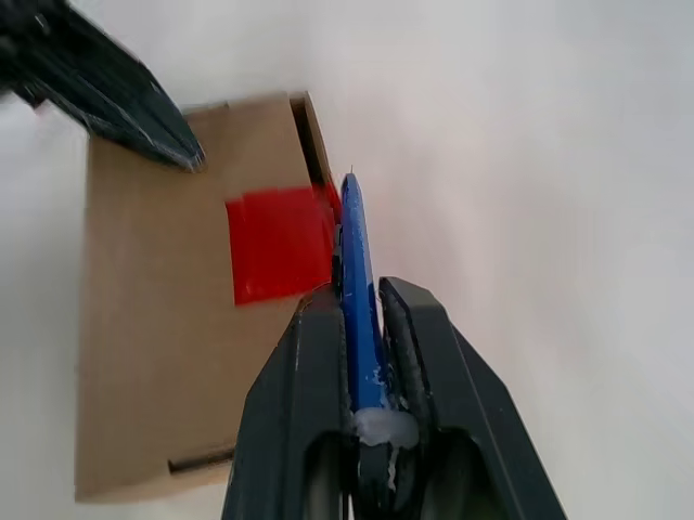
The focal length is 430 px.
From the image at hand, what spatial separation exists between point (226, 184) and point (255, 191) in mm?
12

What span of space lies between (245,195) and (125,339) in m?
0.068

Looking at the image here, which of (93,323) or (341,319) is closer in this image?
(341,319)

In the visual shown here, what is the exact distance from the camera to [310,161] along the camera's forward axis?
7.23 inches

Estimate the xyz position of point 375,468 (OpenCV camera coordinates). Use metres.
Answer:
(0.005, 0.029, 0.058)

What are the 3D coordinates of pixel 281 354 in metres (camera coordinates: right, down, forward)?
(-0.009, 0.015, 0.067)

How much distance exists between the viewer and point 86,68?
152 millimetres

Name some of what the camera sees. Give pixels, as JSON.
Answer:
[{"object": "red tape", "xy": [277, 244]}]

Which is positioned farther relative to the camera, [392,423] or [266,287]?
[266,287]

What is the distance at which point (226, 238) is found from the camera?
0.159 meters

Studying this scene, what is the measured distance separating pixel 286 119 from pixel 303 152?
17 mm

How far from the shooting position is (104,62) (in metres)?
0.154

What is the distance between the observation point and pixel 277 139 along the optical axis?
0.183m

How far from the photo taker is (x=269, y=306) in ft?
0.480

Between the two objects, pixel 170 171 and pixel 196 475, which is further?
pixel 170 171

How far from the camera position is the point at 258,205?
0.166 m

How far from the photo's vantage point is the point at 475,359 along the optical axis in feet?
0.218

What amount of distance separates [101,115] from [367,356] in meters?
0.144
